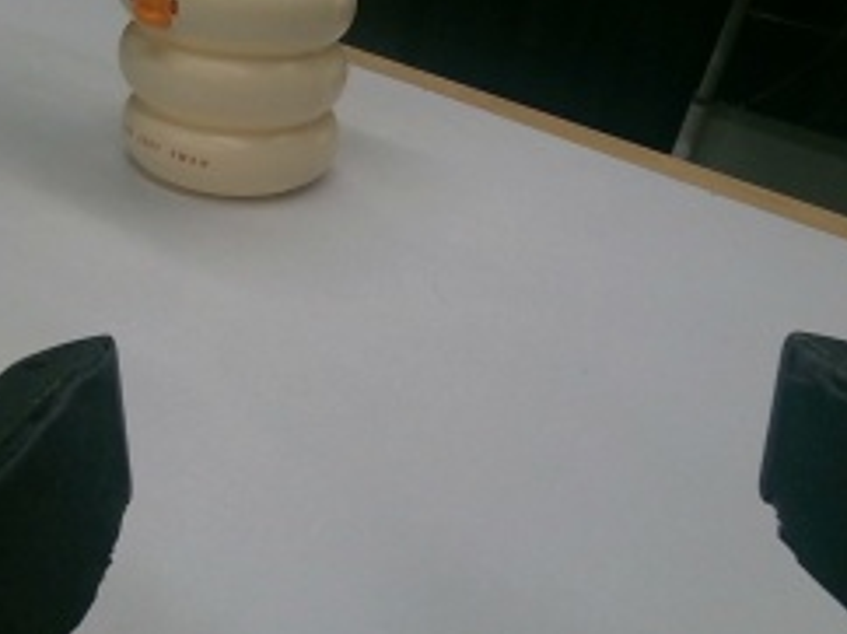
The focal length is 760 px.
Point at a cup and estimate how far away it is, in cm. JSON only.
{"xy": [239, 15], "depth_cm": 29.6}
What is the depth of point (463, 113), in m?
0.494
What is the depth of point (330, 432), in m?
0.233
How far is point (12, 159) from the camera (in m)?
0.353
